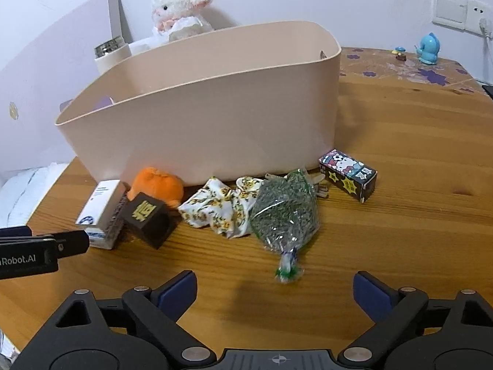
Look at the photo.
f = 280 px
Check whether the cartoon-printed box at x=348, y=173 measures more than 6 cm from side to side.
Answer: no
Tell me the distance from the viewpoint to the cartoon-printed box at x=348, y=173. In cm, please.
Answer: about 23 cm
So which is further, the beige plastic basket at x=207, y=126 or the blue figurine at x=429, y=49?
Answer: the blue figurine
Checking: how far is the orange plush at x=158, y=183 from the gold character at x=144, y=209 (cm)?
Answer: about 3 cm
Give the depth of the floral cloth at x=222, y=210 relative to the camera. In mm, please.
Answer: about 219 mm
